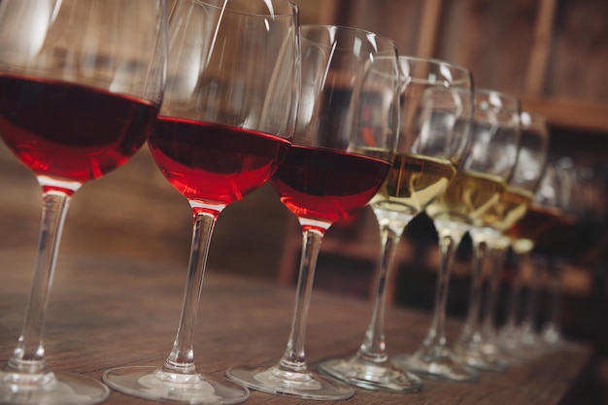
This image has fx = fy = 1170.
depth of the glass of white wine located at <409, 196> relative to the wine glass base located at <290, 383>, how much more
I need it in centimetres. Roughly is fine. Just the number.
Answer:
11
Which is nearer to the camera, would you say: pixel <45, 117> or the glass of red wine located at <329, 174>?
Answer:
pixel <45, 117>
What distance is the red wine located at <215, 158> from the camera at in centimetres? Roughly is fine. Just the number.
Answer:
62
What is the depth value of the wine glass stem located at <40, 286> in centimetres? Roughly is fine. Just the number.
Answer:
56
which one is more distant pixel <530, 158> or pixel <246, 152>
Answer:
pixel <530, 158>
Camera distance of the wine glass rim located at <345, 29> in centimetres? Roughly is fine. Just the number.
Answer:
70
